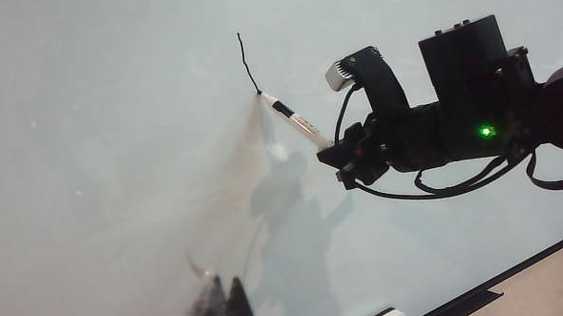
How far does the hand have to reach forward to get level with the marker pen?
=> roughly 37.3 cm
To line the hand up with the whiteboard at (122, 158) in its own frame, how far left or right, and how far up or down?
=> 15.7 cm left / 19.9 cm down
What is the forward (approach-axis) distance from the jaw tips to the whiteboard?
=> roughly 34.3 cm
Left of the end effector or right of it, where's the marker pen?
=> right
